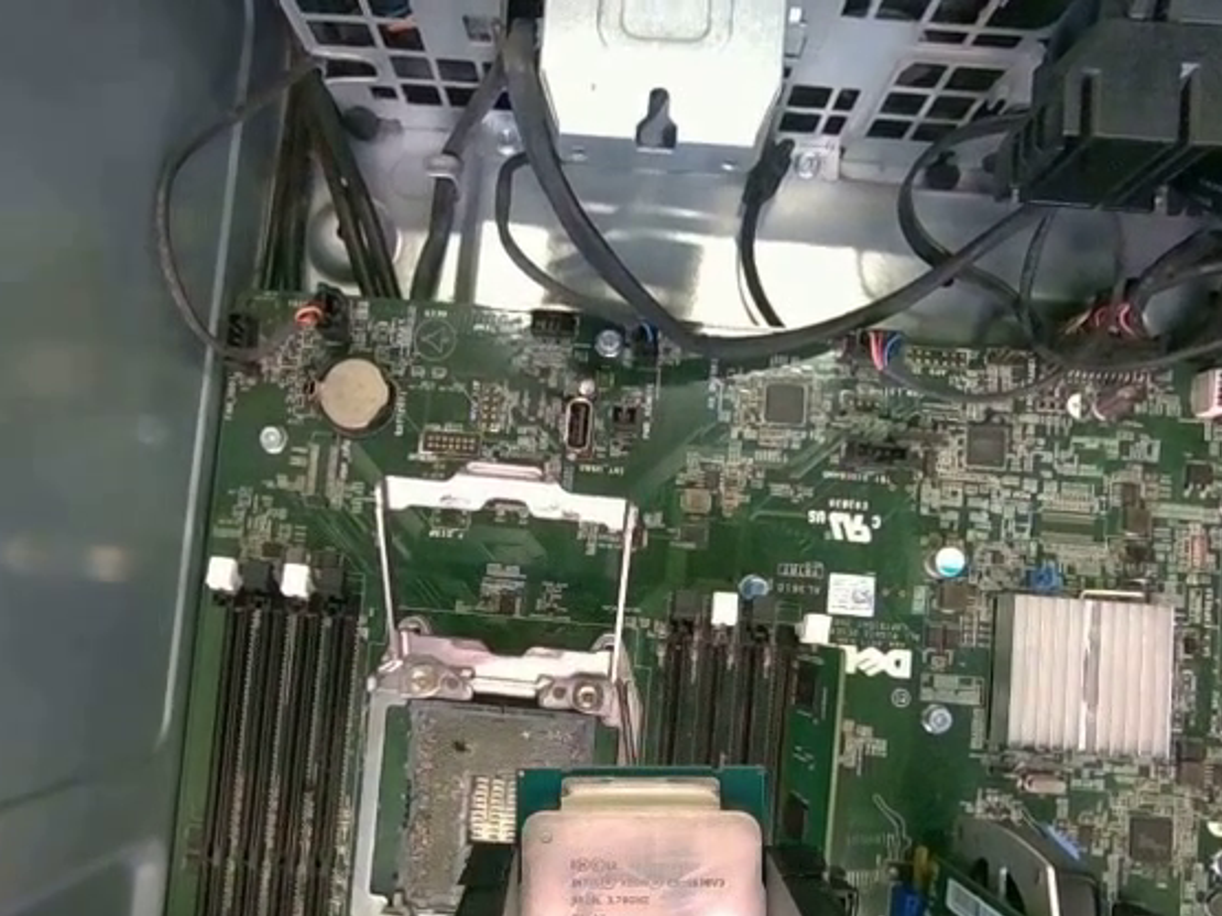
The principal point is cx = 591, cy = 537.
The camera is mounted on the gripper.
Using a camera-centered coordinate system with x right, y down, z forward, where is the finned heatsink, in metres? 0.135, 0.036, 0.233
